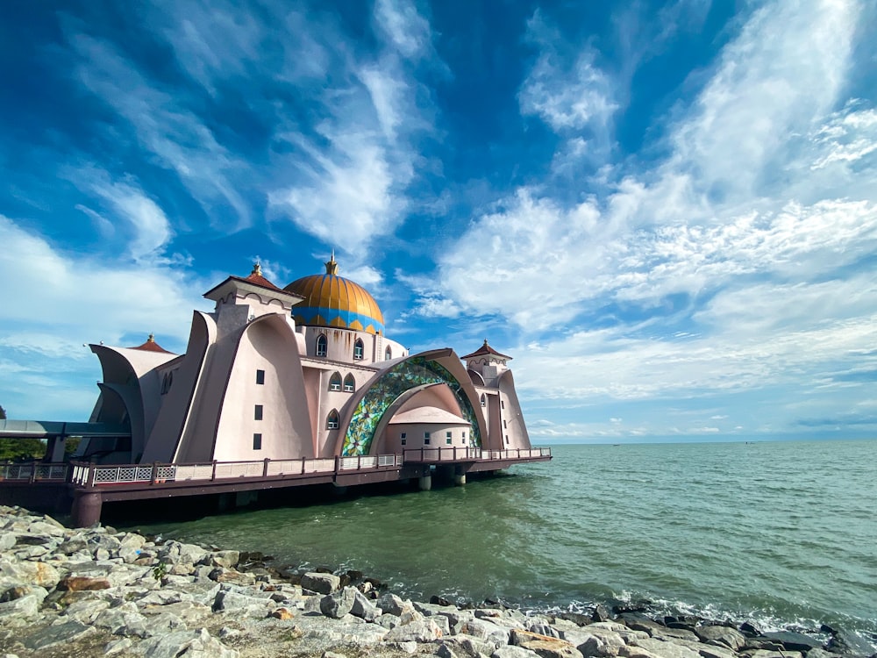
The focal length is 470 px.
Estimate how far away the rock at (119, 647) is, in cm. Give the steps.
Endpoints: (103, 652), (133, 642)
Actual size: about 33.7 cm
Apparent size = sqrt((133 - 103)^2 + (652 - 642)^2) = 32 px
Distance from the camera = focal length * actual size / apparent size = 470 * 33.7 / 32 = 495.0 cm
